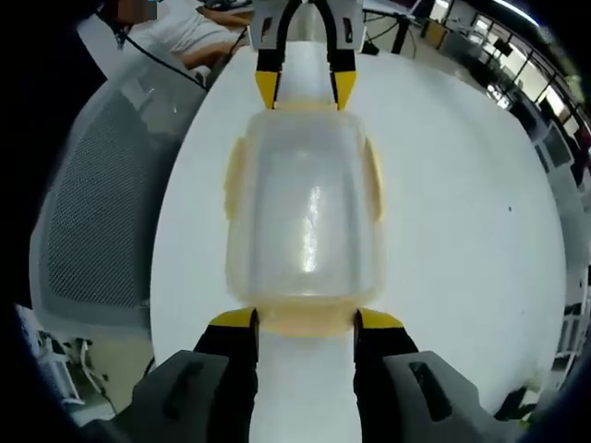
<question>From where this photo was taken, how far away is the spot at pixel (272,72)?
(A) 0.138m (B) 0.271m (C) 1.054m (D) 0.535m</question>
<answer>A</answer>
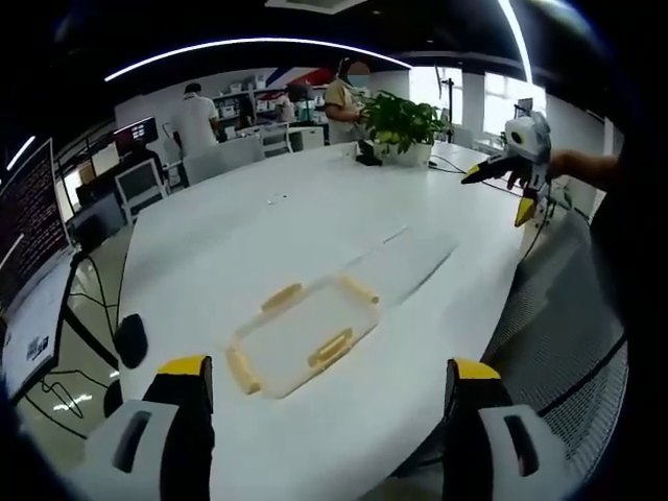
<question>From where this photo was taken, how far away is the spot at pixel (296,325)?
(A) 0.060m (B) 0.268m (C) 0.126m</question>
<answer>B</answer>
